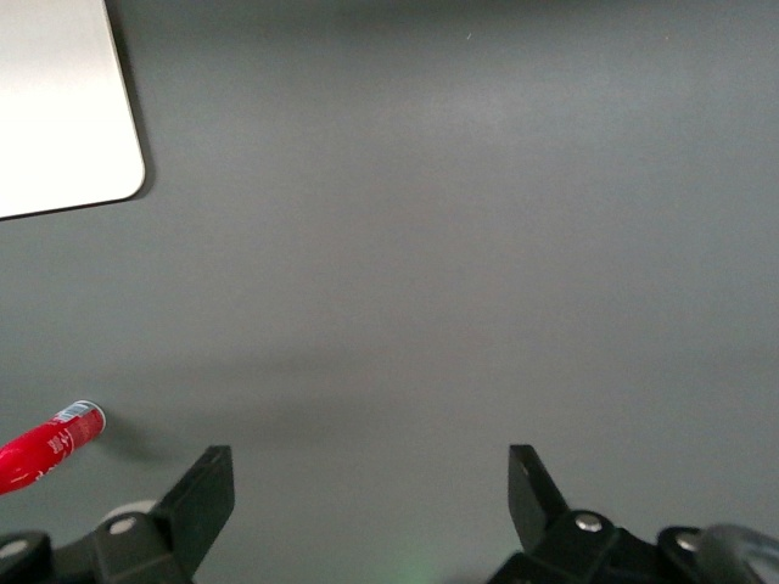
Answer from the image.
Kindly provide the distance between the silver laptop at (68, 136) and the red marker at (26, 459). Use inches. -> ~14.4 inches
